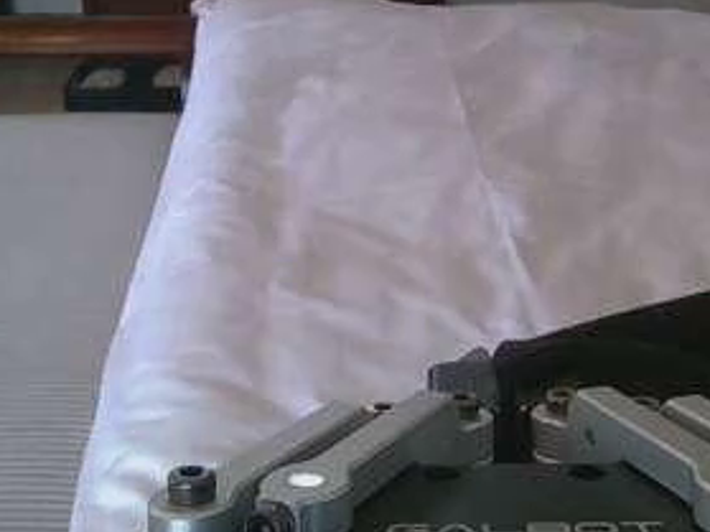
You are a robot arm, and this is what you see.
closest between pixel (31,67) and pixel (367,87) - Pixel (367,87)
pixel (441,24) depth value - 154 centimetres
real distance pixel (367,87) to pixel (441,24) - 33 centimetres
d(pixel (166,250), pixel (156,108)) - 201 centimetres
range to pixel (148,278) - 100 centimetres
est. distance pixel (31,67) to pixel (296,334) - 275 centimetres
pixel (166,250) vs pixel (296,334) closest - Pixel (296,334)
